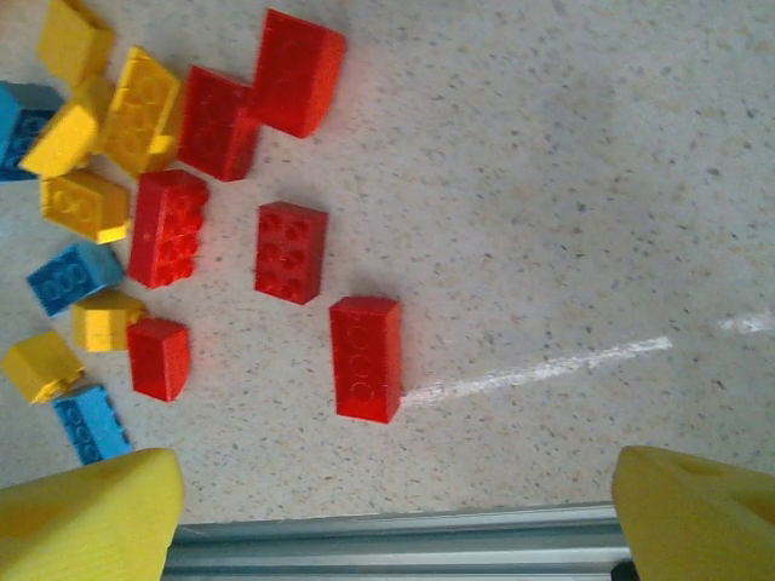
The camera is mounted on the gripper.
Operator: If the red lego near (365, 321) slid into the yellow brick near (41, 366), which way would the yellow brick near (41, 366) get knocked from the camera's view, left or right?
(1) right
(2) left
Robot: (2) left
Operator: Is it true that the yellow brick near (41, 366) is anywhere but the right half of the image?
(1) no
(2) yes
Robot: (2) yes
